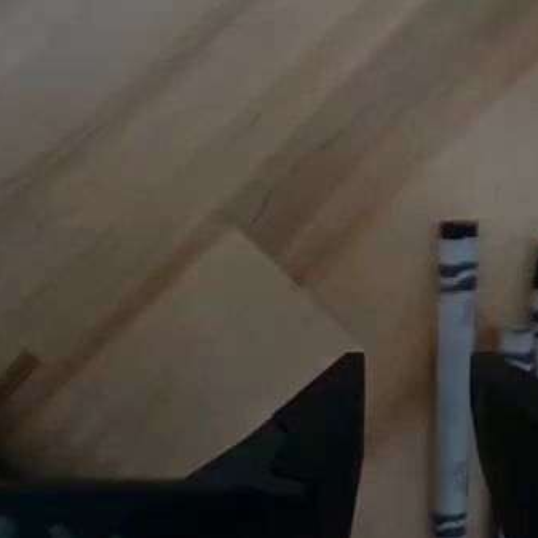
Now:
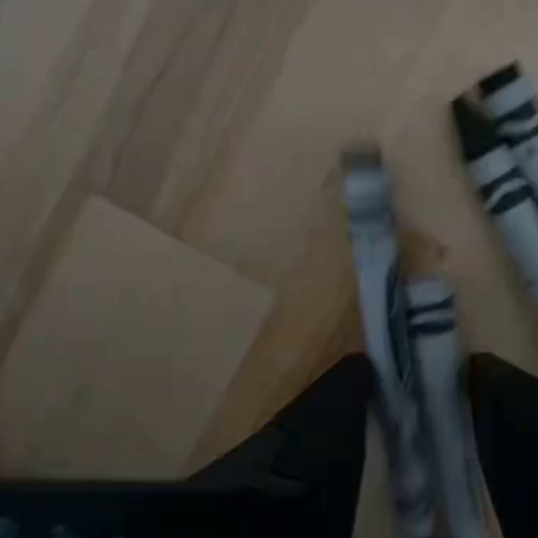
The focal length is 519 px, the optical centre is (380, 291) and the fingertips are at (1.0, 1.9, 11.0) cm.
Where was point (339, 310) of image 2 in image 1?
[409, 375]
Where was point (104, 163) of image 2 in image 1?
[254, 201]
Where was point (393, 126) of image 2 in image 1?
[491, 243]
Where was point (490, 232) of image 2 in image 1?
[533, 348]
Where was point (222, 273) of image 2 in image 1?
[323, 321]
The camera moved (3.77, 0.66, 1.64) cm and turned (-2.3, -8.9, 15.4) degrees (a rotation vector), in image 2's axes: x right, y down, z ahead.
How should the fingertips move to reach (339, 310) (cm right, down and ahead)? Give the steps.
Same point in image 1: (409, 375)
Lens distortion: small
Corrected for the turn = (409, 375) rotated by (2.3, 8.9, -15.4) degrees = (509, 334)
Shift in x = 509 - 339 = 170 px
Pixels from centre = 509 - 380 = 129 px
Depth = (focal length * move right - pixels from centre * move ahead) / shift = (519 * 3.77 - 129 * 1.64) / 170 = (1956.63 - 211.56) / 170 = 1745.07 / 170 = 10.3 cm
Right of the camera = (x - centre x) * depth / focal length = (339 - 380) * 10.3 / 519 = -0.8 cm
Down from the camera = (y - centre y) * depth / focal length = (310 - 291) * 10.3 / 519 = 0.4 cm
From the fingertips = (right, down, depth) - fingertips = (-0.8, 0.4, 10.3) - (1.0, 1.9, 11.0) = (-1.8, -1.5, -0.7) cm
Between the fingers? maybe
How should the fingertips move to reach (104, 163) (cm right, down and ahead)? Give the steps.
Same point in image 1: (254, 201)
Lens distortion: small
Corrected for the turn = (254, 201) rotated by (2.3, 8.9, -15.4) degrees = (314, 208)
Shift in x = 314 - 104 = 210 px
Pixels from centre = 314 - 380 = -66 px
Depth = (focal length * move right - pixels from centre * move ahead) / shift = (519 * 3.77 - (-66) * 1.64) / 210 = (1956.63 - (-108.24)) / 210 = 2064.87 / 210 = 9.8 cm
Right of the camera = (x - centre x) * depth / focal length = (104 - 380) * 9.8 / 519 = -5.2 cm
Down from the camera = (y - centre y) * depth / focal length = (163 - 291) * 9.8 / 519 = -2.4 cm
From the fingertips = (right, down, depth) - fingertips = (-5.2, -2.4, 9.8) - (1.0, 1.9, 11.0) = (-6.2, -4.3, -1.2) cm
Between the fingers? no
